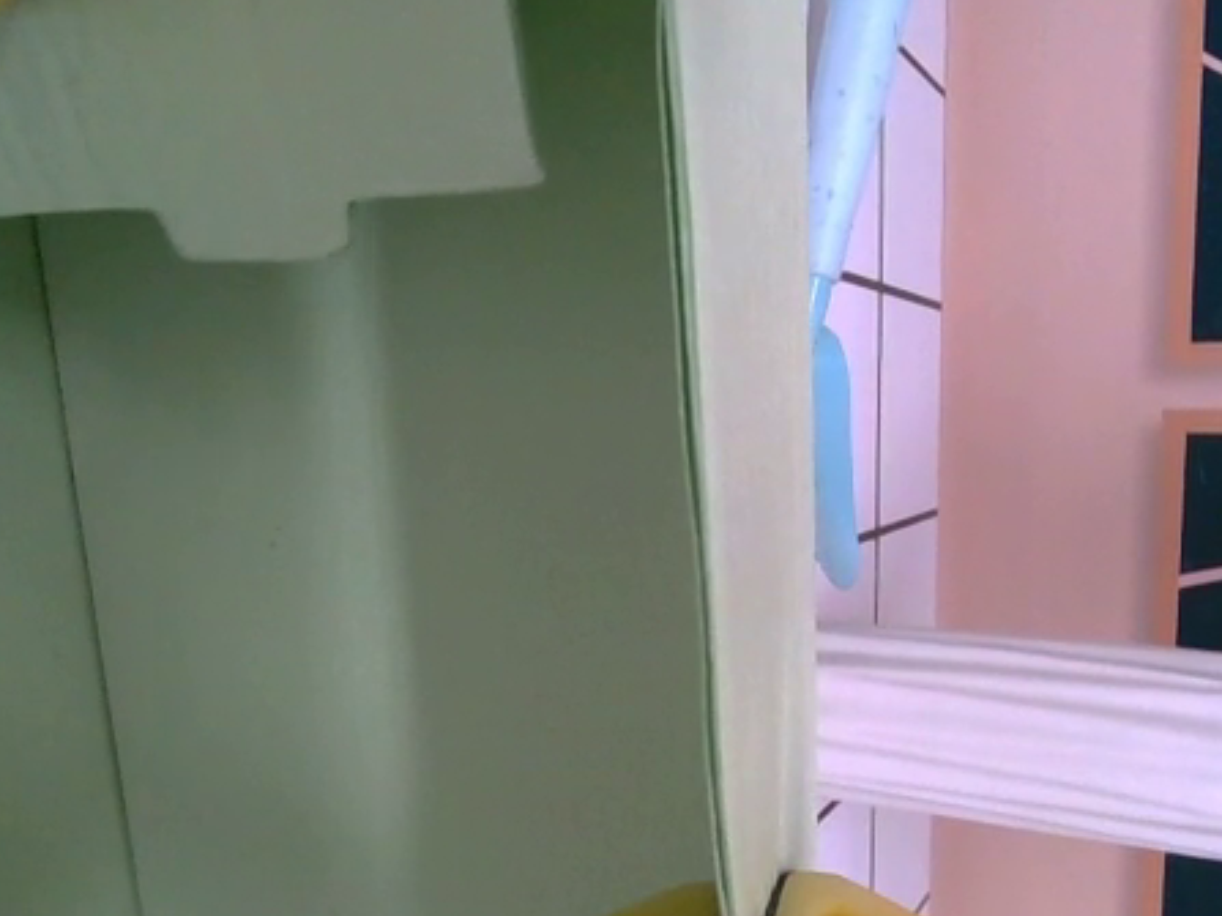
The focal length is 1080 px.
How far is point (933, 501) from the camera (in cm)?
52.8
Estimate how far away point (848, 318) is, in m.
0.404
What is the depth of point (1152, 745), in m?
0.295
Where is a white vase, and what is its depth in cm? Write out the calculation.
Position in the image: (1179, 750)
Opposite edges: (1110, 841), (1128, 645)
Apparent size = sqrt((1128 - 1110)^2 + (841 - 645)^2) = 197 px
Real size: about 5.6 cm
Distance = focal length * real size / apparent size = 1080 * 5.6 / 197 = 30.7 cm
